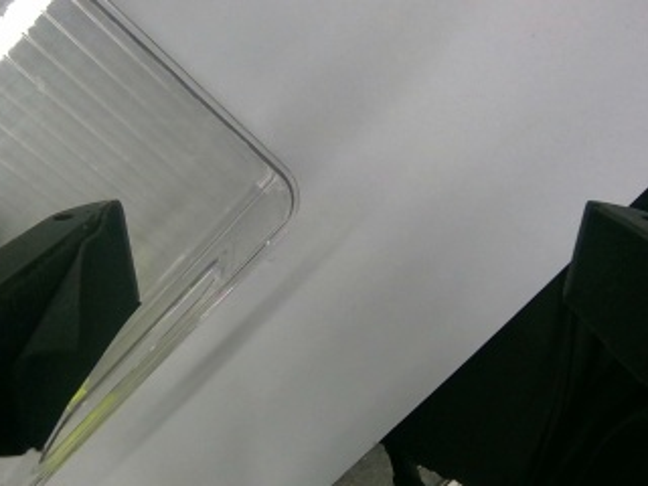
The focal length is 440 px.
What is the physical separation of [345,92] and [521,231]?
4.27 inches

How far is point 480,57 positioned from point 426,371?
15.1 centimetres

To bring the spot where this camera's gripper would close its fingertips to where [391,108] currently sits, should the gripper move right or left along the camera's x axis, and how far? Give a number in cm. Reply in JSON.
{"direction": "right", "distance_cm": 2.2}

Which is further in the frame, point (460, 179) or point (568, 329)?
point (568, 329)

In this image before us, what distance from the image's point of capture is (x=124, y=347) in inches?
7.61

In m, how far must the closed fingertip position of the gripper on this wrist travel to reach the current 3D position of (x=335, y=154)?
0.085

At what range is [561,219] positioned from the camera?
21.3cm

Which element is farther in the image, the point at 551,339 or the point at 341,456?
the point at 551,339

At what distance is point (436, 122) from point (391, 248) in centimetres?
5.9

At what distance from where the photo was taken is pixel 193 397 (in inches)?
8.11

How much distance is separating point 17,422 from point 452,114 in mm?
181

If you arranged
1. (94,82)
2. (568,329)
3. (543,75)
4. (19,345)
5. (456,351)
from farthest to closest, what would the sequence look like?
(568,329), (456,351), (543,75), (94,82), (19,345)

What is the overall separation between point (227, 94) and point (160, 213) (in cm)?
5.5

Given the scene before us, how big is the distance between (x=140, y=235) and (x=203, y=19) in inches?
3.45

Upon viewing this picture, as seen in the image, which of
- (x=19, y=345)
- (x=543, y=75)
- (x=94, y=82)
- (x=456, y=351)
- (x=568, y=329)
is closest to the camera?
(x=19, y=345)

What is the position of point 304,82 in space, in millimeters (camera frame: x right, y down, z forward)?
(-8, -64, 176)

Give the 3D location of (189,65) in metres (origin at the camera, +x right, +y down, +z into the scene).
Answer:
(-0.051, -0.067, 0.167)

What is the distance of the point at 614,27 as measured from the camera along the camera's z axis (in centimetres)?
19.1

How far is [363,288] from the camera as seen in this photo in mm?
205

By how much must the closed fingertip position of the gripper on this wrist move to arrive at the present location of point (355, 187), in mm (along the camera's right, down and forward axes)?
(7, -20, 84)

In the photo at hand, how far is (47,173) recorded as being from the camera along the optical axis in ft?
0.554

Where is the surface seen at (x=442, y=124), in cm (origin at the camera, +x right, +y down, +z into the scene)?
(5.2, -5.2, 19.0)

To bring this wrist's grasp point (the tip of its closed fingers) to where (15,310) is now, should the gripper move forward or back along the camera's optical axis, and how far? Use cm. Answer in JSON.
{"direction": "back", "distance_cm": 5.0}

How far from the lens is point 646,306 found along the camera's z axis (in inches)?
2.83

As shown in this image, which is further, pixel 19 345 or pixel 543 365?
pixel 543 365

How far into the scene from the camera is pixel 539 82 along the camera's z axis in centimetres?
19.2

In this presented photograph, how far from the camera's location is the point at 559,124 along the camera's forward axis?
0.199m
